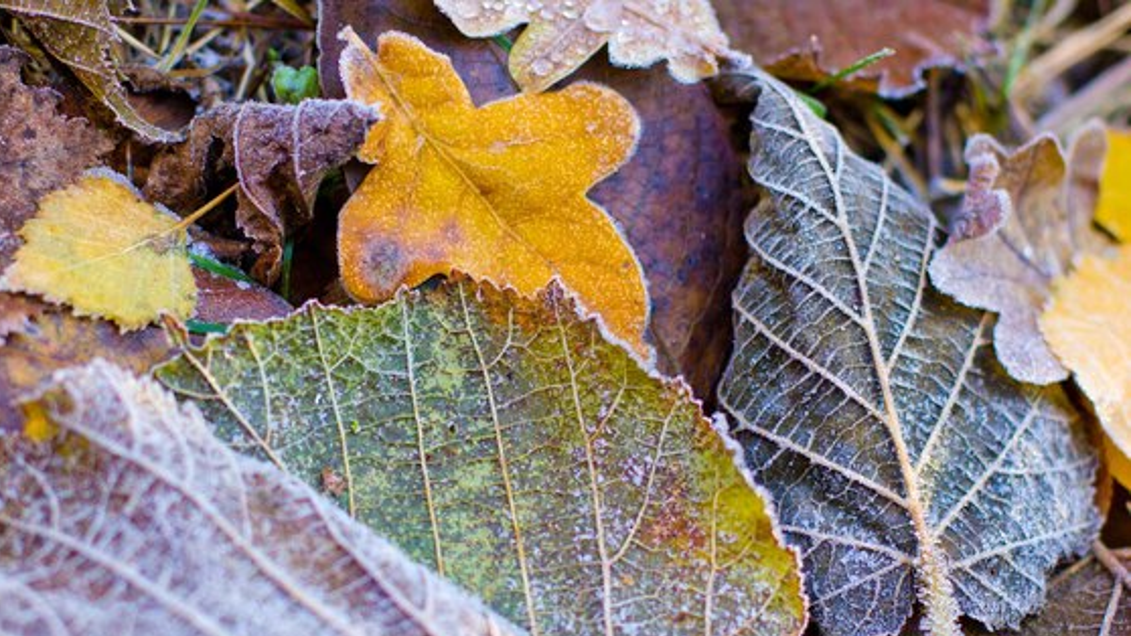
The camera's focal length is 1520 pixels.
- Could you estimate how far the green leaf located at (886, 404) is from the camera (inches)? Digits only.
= 7.6
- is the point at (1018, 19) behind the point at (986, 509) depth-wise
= Yes
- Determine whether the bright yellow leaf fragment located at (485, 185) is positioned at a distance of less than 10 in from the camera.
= Yes
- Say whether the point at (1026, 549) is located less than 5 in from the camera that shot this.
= No
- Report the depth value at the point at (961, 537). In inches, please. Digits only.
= 7.5
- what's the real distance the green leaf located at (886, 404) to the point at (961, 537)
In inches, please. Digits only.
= 0.8
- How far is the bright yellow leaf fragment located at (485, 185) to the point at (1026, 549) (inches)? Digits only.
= 3.3
